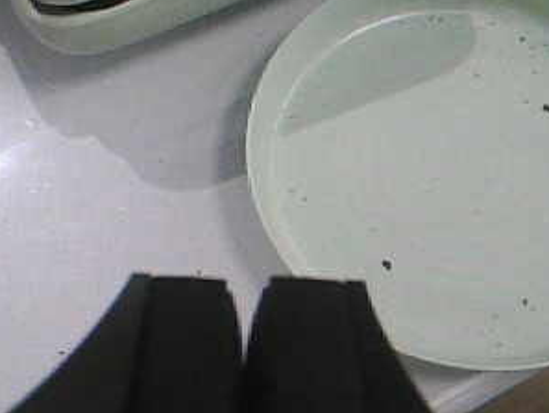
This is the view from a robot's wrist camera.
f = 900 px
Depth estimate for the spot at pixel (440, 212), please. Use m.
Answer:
0.380
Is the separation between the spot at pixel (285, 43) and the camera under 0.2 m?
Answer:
No.
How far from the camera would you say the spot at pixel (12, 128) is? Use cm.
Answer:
40.2
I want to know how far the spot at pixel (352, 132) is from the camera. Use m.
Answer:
0.395
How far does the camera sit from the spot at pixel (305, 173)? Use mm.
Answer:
387
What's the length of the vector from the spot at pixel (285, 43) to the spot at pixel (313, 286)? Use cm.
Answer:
29.5
